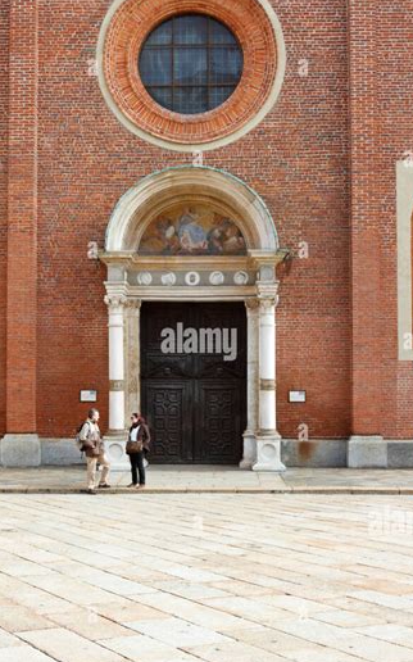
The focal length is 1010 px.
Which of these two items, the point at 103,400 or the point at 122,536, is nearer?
the point at 122,536

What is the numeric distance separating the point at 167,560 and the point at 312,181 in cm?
1393

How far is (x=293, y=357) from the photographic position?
22151 millimetres

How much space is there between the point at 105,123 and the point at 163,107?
1447mm

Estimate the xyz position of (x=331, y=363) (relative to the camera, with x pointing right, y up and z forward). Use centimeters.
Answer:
(273, -72, 2207)

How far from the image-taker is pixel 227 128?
22.7 m

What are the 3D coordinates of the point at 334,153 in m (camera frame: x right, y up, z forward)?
(2.81, 3.90, 22.43)

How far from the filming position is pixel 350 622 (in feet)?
23.3

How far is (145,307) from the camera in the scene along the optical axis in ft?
75.8

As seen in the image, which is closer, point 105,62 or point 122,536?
point 122,536

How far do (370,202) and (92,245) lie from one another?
6137mm

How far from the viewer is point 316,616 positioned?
7325 millimetres

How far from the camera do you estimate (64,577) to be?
8.88 meters

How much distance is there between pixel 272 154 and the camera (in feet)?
74.1

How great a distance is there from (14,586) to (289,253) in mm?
14691

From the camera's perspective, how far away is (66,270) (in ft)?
73.3

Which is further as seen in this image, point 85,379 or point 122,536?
point 85,379

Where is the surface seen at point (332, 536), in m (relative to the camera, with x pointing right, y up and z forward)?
(1.48, -2.41, 11.72)

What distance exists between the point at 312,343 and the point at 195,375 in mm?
2811

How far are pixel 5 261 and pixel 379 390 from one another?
8.69 meters

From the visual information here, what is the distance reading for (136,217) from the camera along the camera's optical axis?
2220 centimetres
